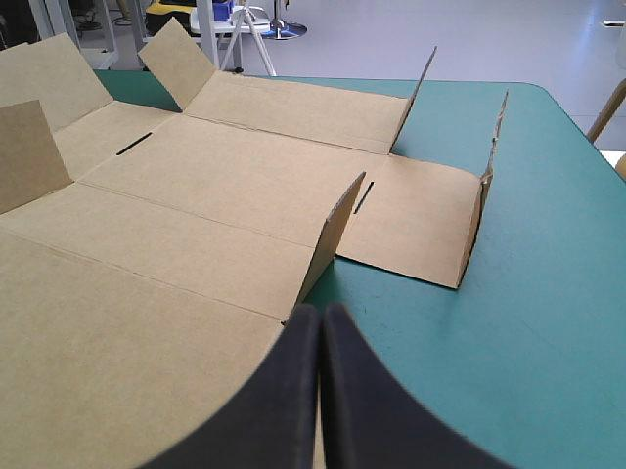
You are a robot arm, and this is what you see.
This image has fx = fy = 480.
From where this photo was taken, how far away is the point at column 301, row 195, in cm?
48.3 cm
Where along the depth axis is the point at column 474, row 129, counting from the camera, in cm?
61.5 cm
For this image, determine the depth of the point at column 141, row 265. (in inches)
15.5 in
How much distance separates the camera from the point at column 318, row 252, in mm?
343 mm
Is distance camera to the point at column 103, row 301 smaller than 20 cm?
Nope
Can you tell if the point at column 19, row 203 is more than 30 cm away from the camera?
Yep
